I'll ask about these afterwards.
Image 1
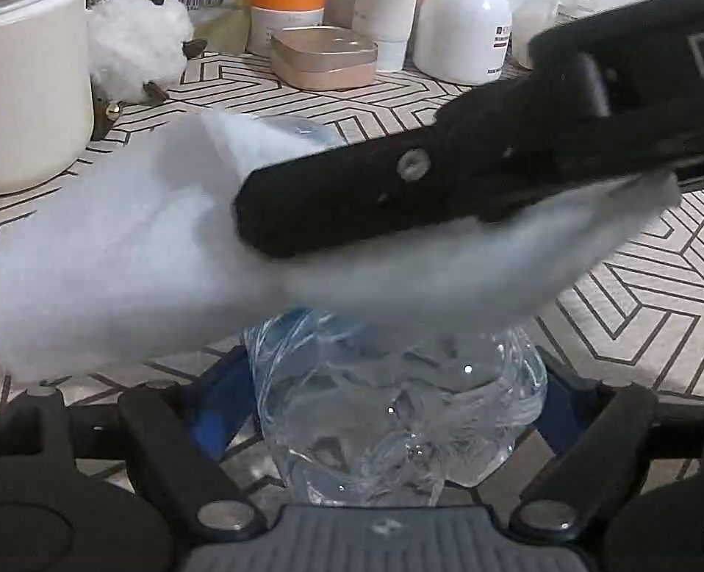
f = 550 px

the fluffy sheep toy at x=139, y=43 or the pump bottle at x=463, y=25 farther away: the pump bottle
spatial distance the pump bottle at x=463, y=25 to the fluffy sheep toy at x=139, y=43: 24 cm
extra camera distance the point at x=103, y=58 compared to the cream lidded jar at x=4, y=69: 9 cm
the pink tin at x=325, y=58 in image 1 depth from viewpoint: 35 cm
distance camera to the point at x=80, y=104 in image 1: 24 cm
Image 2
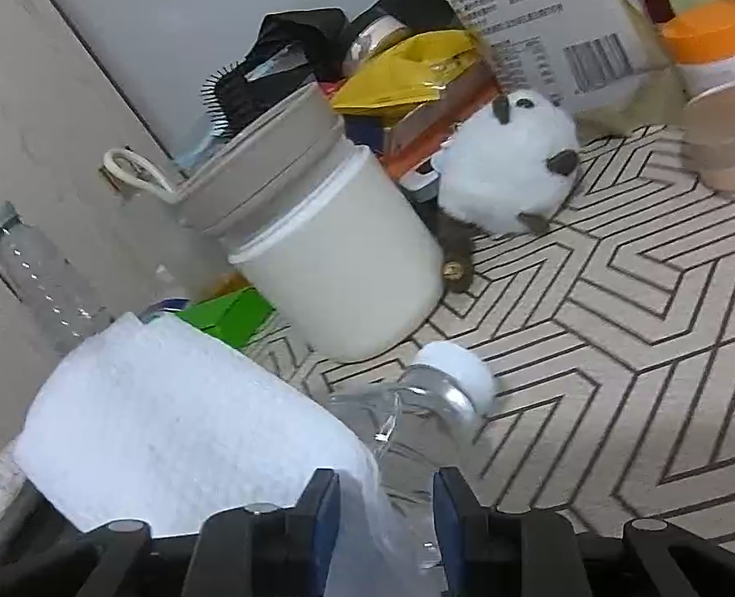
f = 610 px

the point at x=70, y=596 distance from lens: 7 cm
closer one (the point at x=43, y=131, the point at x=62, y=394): the point at x=62, y=394
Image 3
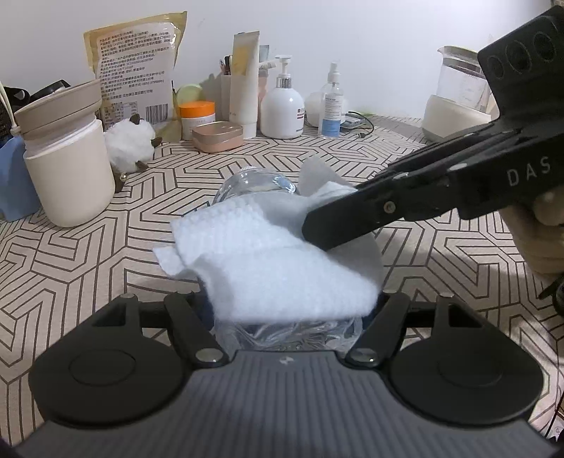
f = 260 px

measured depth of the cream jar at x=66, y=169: 17 cm
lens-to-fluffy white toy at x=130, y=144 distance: 28 cm
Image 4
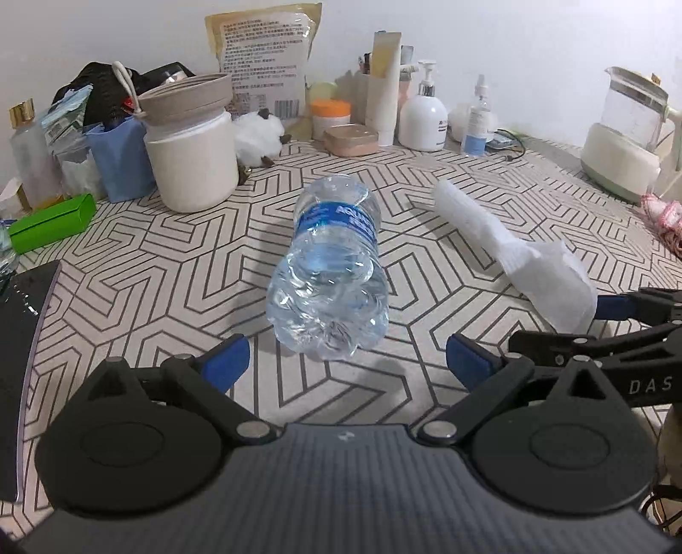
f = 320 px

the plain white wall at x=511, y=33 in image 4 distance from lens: 46 cm
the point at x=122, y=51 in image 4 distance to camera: 43 cm
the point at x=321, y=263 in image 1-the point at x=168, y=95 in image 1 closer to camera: the point at x=321, y=263 in image 1
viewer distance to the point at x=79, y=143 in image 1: 25 cm
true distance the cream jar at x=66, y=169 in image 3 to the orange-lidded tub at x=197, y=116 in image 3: 26 cm
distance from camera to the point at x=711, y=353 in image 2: 19 cm
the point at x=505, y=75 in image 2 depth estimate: 40 cm
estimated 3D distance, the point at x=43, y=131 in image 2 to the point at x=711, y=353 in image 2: 107 cm
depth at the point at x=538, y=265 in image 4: 21 cm
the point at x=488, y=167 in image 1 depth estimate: 7 cm
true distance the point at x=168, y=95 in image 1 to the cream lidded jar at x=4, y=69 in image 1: 14 cm
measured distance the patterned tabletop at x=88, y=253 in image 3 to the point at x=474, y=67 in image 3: 68 cm
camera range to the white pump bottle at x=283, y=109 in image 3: 40 cm
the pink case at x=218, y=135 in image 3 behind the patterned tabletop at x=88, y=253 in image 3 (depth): 17 cm
